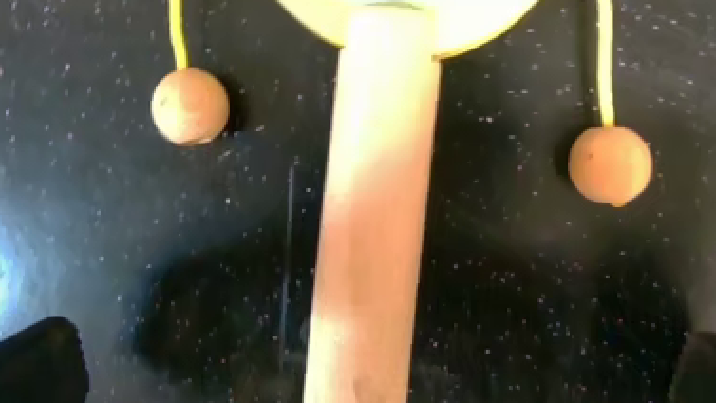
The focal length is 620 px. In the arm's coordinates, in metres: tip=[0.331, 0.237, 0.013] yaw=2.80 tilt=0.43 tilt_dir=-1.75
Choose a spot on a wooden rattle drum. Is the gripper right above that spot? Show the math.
Wooden rattle drum: pixel (382, 177)
Where the gripper would land: (380, 335)
Offset right in the image ≈ 0.000 m
Offset up in the image ≈ 0.027 m
Image right, in the arm's axes = (cos(yaw), sin(yaw)) = (cos(2.80), sin(2.80)) = (-0.942, 0.335)
Image up, in the arm's axes = (-sin(yaw), cos(yaw)) = (-0.335, -0.942)
Move = offset right × image right + offset up × image up = 0.000 × (-0.942, 0.335) + 0.027 × (-0.335, -0.942) = (-0.009, -0.025) m
Goal = tip + move = (0.331, 0.237) + (-0.009, -0.025) = (0.322, 0.212) m
Length of the move = √((-0.009)² + (-0.025)²) = 0.027 m
Lined up (within 0.02 m)? 0.027 ≥ 0.02, so no
